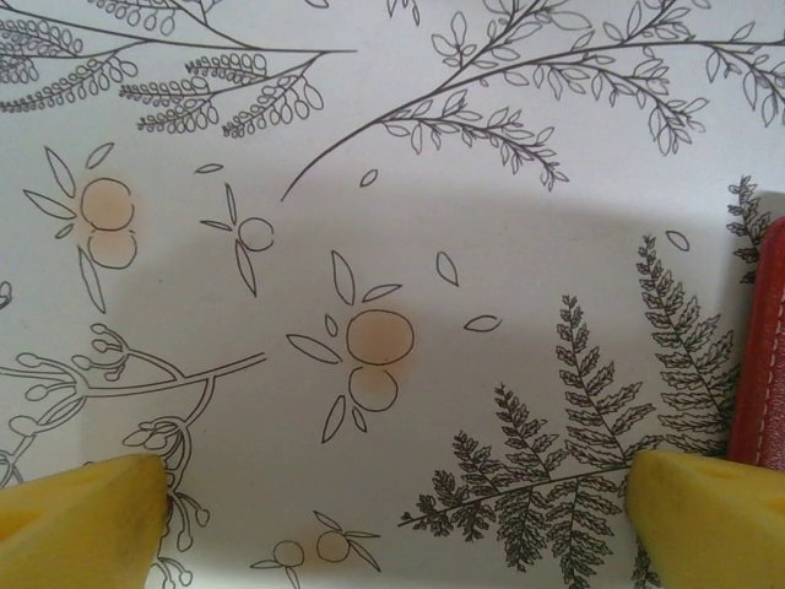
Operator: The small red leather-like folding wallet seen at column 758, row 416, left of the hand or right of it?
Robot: Right
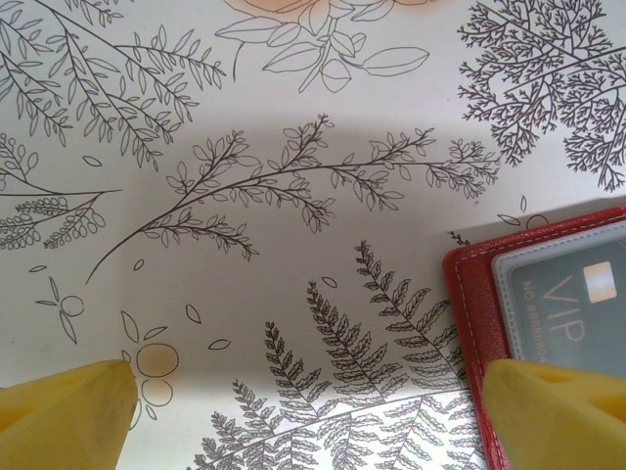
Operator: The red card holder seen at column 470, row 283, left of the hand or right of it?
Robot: Right
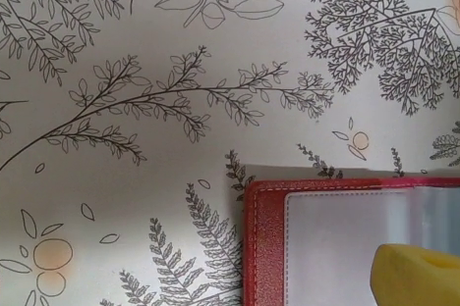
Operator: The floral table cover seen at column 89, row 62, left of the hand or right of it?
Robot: Left
